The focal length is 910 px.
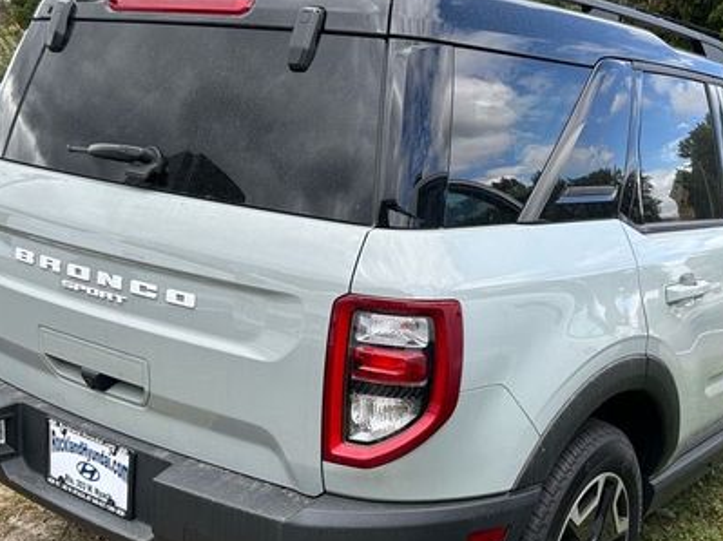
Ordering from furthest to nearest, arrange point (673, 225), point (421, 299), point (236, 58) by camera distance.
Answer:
point (673, 225) > point (236, 58) > point (421, 299)

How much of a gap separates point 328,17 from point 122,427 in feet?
3.77

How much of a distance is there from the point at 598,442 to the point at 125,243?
1.34m

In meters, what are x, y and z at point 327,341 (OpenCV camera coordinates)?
(-0.07, 0.15, 1.97)

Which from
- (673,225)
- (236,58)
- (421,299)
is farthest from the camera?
(673,225)

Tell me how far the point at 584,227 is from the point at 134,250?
1164mm

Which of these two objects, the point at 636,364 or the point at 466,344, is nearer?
the point at 466,344

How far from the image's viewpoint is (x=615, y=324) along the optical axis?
2.42m

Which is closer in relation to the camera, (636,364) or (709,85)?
(636,364)

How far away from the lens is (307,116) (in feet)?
7.01

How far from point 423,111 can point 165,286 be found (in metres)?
0.74

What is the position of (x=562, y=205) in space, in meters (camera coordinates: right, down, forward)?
(0.53, -0.17, 2.39)

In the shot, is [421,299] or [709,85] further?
[709,85]

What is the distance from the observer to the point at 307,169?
82.9 inches

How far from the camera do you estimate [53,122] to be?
8.77 feet

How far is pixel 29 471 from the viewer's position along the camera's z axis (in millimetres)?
2574

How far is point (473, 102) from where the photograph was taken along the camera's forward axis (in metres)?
2.18

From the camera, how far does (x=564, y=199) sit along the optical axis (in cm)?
240

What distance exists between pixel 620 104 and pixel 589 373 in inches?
34.0

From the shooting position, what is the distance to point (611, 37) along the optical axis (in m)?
2.69

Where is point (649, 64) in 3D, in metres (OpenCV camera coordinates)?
(0.90, -0.65, 2.86)

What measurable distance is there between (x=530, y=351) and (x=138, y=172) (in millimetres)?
1071

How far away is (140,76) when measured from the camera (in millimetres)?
2458
